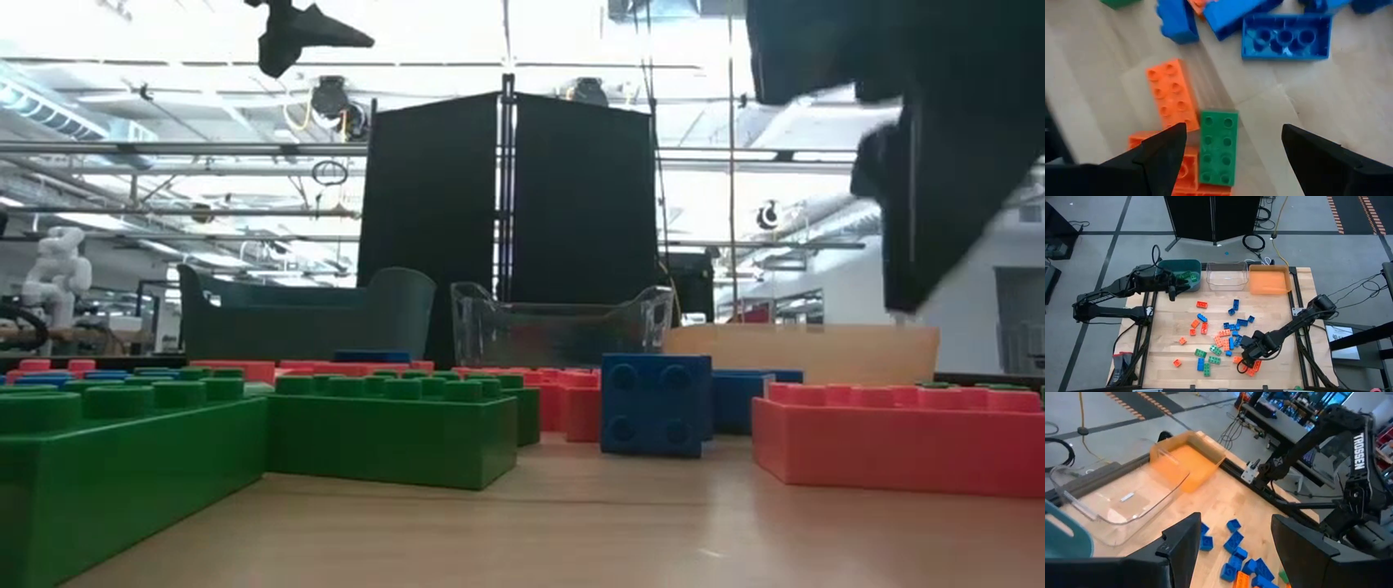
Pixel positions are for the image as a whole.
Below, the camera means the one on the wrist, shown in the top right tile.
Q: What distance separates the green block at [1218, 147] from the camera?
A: That's 15.0cm.
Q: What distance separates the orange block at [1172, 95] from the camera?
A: That's 15.1cm.
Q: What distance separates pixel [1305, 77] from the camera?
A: That's 15.2cm.
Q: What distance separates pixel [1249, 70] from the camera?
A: That's 15.9cm.
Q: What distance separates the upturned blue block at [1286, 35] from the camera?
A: That's 13.4cm.
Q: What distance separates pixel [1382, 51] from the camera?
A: That's 14.2cm.
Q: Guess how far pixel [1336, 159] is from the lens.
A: 6.5cm, roughly.
